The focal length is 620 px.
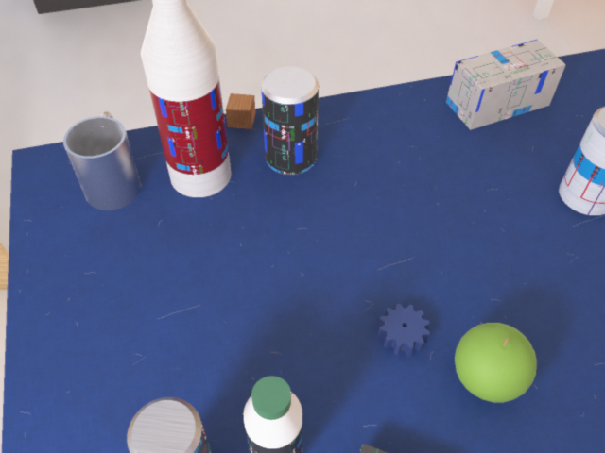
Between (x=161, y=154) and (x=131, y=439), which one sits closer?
(x=131, y=439)

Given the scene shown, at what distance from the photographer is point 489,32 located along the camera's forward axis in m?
2.586

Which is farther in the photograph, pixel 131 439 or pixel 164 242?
pixel 164 242

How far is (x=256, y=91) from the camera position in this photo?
234.2cm

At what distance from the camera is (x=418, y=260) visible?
698 mm

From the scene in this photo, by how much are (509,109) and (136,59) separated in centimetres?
194.3

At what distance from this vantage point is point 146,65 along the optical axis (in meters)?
0.623

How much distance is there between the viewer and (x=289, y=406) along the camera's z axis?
18.60 inches

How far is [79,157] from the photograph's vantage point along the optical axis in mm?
675

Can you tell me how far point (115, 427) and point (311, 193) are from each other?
0.347 meters

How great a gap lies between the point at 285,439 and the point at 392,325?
18.9 cm

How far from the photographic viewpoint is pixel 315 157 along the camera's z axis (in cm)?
78.1

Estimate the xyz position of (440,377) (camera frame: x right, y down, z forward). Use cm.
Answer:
(13.6, 14.9, 60.9)

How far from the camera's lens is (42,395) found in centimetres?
59.6

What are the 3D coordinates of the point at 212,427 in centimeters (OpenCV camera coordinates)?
(-8.4, 18.8, 57.8)

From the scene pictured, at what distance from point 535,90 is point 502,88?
63 millimetres
